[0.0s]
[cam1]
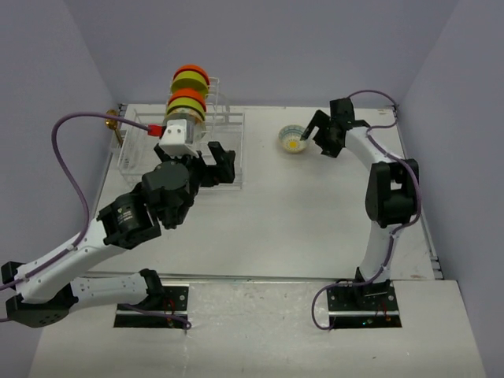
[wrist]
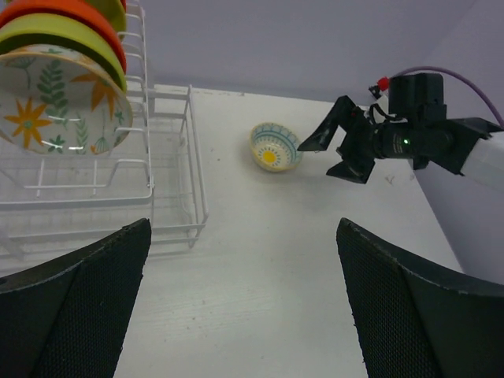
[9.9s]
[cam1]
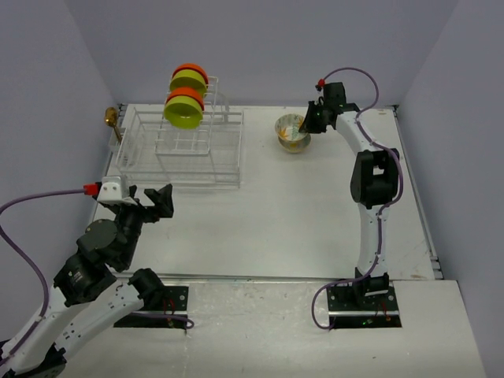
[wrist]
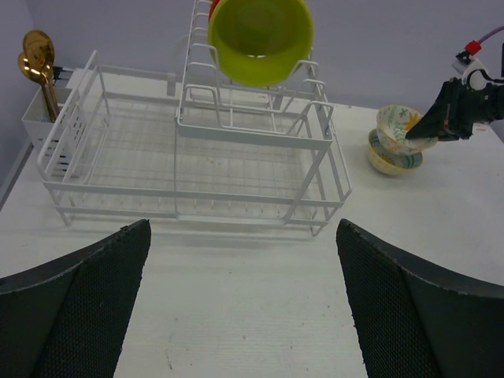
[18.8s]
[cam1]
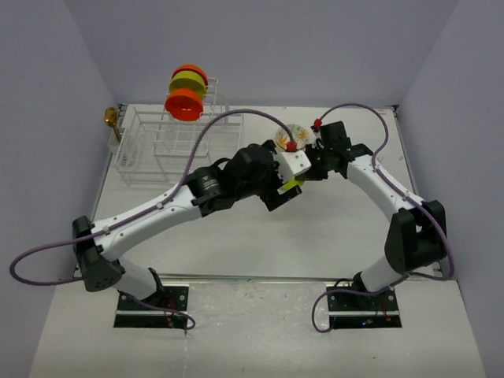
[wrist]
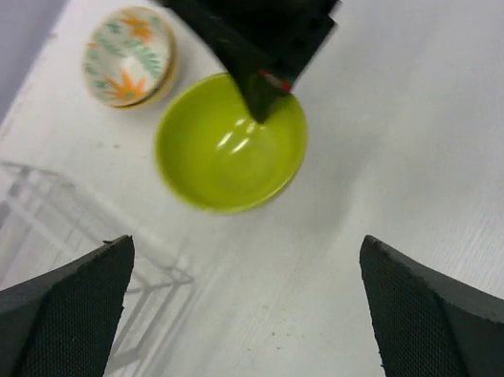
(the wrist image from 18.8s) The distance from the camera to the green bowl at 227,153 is 0.317 metres.
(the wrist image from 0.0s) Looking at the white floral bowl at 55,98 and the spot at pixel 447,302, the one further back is the white floral bowl at 55,98.
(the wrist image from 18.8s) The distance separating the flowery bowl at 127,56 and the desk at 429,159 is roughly 0.383 metres.
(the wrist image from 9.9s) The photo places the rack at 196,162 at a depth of 0.572 metres.
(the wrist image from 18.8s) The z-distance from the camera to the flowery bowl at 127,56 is 0.482 metres.
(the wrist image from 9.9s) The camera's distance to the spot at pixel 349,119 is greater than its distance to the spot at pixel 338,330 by 0.314 metres.
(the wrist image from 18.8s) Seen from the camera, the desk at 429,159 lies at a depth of 0.376 metres.
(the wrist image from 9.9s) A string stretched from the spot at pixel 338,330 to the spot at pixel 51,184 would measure 0.429 metres.
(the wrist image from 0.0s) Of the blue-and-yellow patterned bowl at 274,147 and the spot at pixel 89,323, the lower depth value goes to the spot at pixel 89,323.
